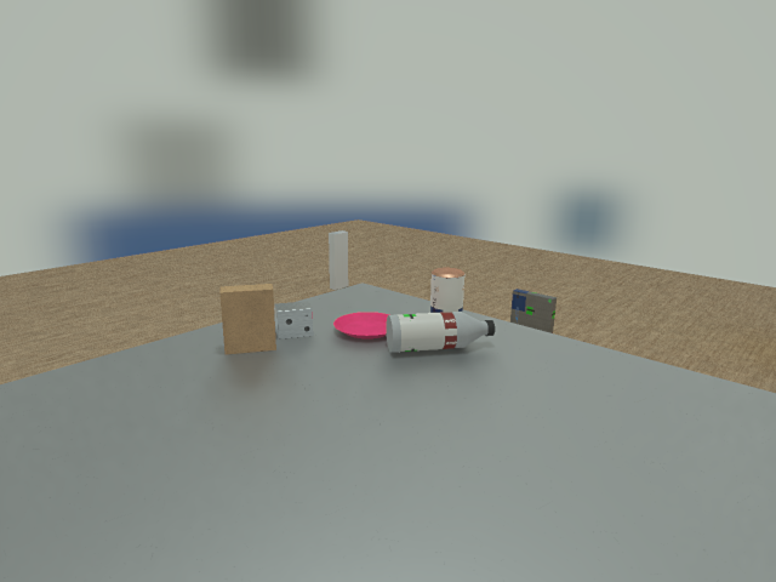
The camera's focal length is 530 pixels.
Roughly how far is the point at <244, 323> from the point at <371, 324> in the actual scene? around 11 inches
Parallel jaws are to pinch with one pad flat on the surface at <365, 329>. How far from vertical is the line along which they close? around 5 degrees
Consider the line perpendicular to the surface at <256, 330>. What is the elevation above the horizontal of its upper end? around 0 degrees
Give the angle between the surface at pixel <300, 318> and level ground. around 90 degrees
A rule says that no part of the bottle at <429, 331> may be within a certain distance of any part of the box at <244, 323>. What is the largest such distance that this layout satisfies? around 8 inches
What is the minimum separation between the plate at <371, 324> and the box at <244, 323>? around 5 inches
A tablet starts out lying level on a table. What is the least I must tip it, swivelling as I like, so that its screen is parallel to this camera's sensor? around 73 degrees
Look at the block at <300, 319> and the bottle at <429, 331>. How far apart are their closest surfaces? around 6 inches
